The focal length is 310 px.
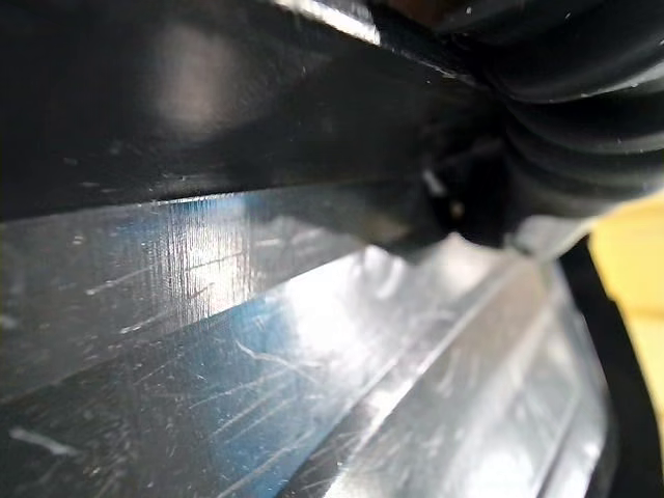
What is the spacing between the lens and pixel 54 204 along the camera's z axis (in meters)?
0.04

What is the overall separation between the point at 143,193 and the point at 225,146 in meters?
0.01

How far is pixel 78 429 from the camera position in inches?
1.56

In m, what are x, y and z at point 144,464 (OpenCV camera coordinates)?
(-0.027, 0.029, 0.043)

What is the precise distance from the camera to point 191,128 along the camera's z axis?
0.04m

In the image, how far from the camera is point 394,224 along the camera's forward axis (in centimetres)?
9.7

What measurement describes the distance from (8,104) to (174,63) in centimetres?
1.5

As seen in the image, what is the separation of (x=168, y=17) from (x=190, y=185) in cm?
2.7

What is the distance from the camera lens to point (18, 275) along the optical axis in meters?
0.04

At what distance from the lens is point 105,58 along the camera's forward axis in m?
0.03

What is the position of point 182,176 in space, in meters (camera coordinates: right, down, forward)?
(-0.024, -0.012, 0.048)

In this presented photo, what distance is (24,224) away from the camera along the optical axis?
4.1 cm

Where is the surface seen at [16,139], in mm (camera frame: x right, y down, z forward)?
(-33, -12, 31)

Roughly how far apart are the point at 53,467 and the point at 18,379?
0.01 meters

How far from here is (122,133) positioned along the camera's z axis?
36 mm

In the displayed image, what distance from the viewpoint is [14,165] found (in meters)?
0.03

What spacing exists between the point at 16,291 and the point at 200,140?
3.0 centimetres
